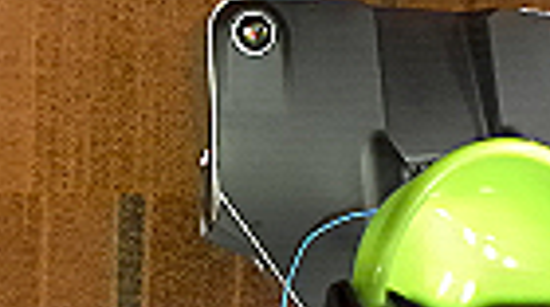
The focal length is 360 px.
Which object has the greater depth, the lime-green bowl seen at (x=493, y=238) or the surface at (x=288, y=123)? surface at (x=288, y=123)
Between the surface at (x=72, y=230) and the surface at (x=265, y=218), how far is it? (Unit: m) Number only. 0.451
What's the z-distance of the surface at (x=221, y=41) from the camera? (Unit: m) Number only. 0.437
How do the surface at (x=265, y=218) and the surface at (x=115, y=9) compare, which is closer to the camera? surface at (x=265, y=218)
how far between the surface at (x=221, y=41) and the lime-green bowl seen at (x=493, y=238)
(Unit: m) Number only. 0.375
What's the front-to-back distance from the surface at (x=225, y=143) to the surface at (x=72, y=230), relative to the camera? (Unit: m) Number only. 0.254
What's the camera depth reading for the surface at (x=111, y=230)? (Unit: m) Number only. 0.693
